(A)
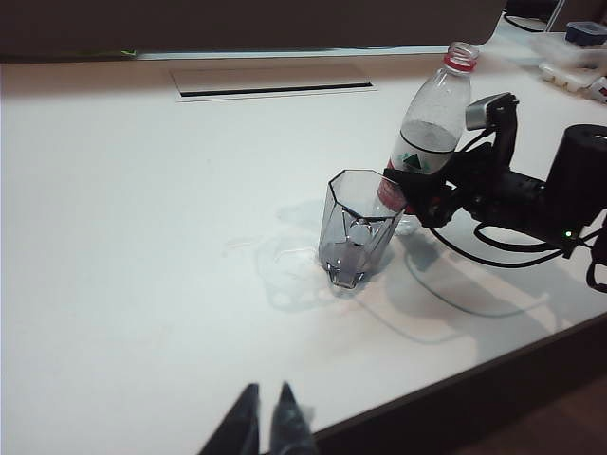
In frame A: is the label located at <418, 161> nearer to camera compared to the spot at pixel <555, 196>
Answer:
no
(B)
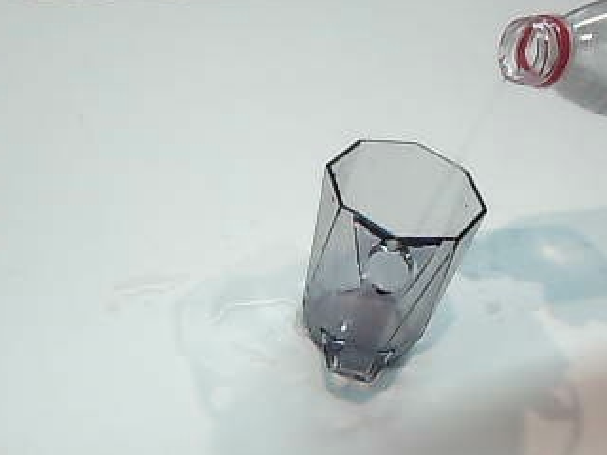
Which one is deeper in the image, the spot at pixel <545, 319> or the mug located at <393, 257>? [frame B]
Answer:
The more distant is the spot at pixel <545, 319>.
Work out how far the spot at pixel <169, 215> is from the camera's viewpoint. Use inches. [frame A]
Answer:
It's 20.0 inches away.
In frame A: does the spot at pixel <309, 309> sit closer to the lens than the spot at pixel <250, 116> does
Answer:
yes
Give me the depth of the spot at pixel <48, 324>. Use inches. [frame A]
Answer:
It's 15.2 inches away.
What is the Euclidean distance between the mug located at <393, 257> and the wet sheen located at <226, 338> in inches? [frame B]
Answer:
About 4.6 inches apart.
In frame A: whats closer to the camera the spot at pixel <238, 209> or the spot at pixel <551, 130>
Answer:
Closer: the spot at pixel <238, 209>
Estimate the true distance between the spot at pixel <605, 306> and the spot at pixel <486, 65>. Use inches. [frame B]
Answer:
Just about 11.2 inches.
